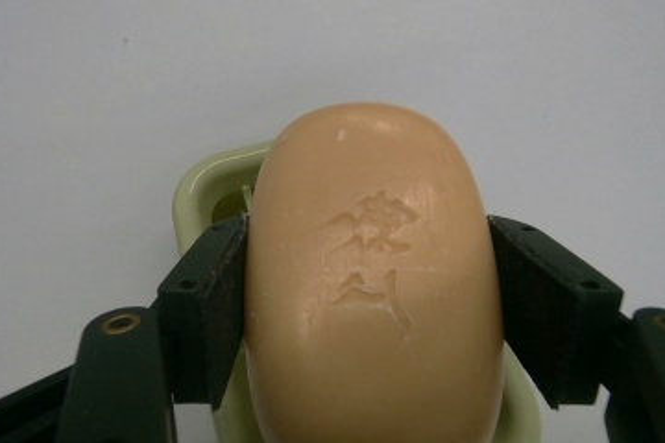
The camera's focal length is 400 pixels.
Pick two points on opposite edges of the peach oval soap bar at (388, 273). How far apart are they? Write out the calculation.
Actual size ≈ 5.0 cm
Edges: (248, 273), (494, 273)
Size in pixels = 494 − 248 = 246 px
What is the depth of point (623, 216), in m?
0.17
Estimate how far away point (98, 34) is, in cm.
20.4
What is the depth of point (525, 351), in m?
0.08
